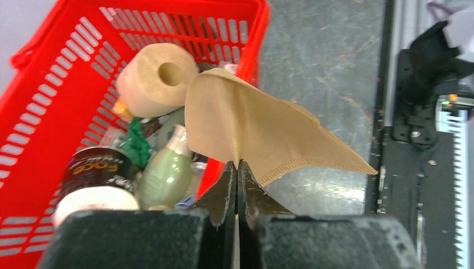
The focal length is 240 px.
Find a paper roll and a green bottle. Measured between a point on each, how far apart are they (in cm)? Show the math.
Paper roll: at (159, 78), depth ≈ 38.0 cm
Green bottle: at (167, 171), depth ≈ 38.2 cm
Difference in the image plane ≈ 14.6 cm
Depth difference = 38.2 - 38.0 = 0.2 cm
Straight-line distance = √(difference in the image plane² + depth difference²) = √(14.6² + 0.2²) = 14.6 cm
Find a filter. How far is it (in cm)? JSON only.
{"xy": [257, 131], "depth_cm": 14.3}
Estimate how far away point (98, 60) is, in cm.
46.1
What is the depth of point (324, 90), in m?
0.50
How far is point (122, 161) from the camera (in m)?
0.37
